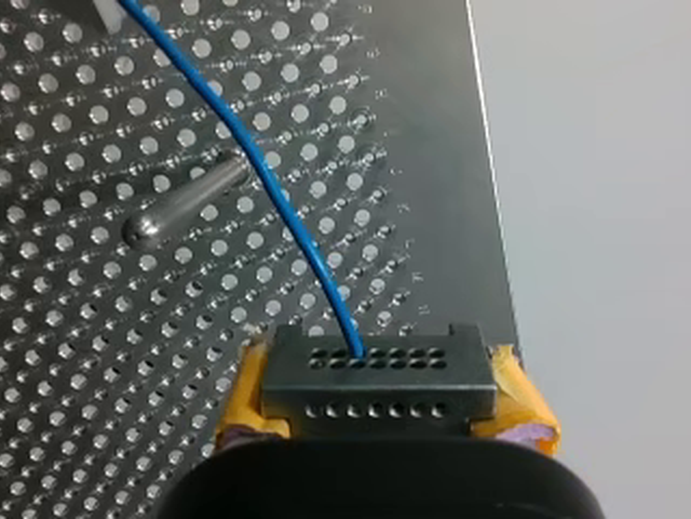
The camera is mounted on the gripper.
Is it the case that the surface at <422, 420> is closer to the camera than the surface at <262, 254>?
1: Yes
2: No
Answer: 1
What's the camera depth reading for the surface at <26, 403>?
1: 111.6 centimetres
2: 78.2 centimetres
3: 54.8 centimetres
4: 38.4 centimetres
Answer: 4
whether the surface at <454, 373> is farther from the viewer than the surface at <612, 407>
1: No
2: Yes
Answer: 1
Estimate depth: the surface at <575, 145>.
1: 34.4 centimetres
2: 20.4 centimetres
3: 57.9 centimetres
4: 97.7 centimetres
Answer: 1
